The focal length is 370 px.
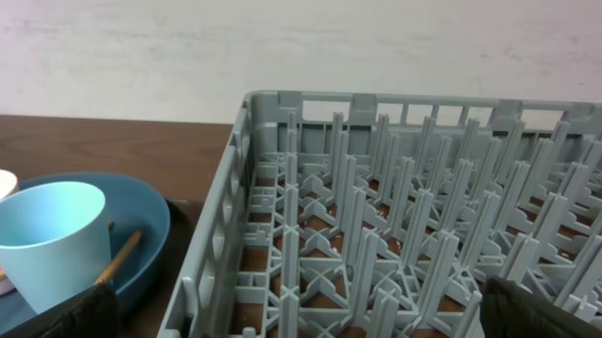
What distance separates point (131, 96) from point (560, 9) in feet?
2.167

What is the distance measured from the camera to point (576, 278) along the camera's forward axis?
295mm

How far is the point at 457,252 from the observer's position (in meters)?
0.344

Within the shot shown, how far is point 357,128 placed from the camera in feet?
1.569

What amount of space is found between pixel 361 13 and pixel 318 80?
4.54 inches

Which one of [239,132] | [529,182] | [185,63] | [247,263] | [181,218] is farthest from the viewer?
[185,63]

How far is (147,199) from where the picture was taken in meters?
0.343

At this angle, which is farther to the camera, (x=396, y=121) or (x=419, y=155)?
(x=396, y=121)

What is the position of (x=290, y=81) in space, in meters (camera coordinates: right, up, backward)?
(-0.018, 0.138, -0.586)

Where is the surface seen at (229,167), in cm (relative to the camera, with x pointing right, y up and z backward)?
(-5.8, 0.1, -29.3)

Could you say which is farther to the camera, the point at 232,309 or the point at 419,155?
the point at 419,155

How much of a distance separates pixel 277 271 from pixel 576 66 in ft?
1.853

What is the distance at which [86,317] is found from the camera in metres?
0.081

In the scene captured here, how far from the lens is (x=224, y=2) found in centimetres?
53.2

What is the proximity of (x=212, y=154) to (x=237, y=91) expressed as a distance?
0.414ft

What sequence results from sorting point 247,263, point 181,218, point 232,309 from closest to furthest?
point 232,309, point 247,263, point 181,218

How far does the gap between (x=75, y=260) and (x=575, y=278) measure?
0.375 m

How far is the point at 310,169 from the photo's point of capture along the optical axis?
46.6 centimetres

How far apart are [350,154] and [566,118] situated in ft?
0.880

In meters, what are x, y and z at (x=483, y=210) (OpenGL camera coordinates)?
(0.146, -0.034, -0.295)

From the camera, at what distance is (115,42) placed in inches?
21.97

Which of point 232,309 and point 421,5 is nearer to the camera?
point 232,309

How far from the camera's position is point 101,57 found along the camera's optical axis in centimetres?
56.9
